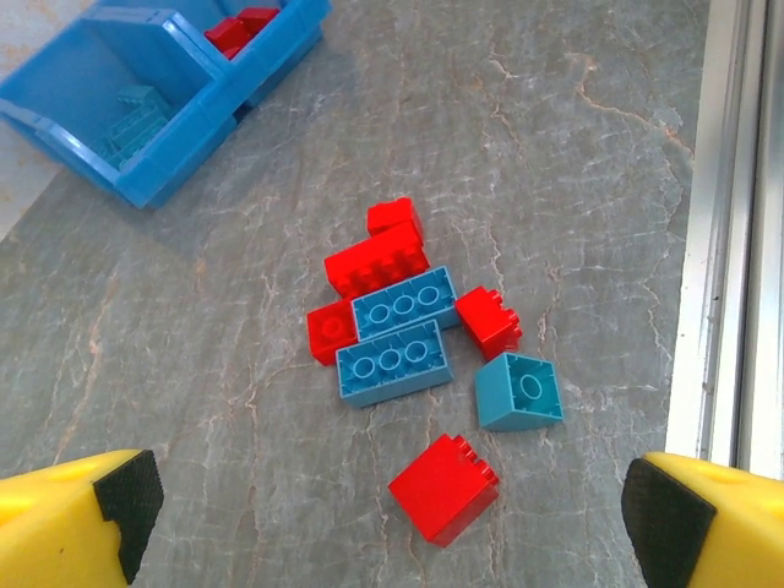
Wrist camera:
- If a level laser beam moves upward across the image from its bottom, which of the red square brick at (444, 488) or the light blue single-stud brick at (520, 391) does it cross first?
Options: the red square brick | the light blue single-stud brick
- the red square brick
- To move the light blue single-stud brick at (520, 391) toward the middle of the image, do I slide it left or right?
Options: right | left
- left
- An arrow drawn on the photo from the longer red brick at (375, 263) to the light blue single-stud brick at (520, 391) points which way horizontally, right or left?
Options: left | right
- right
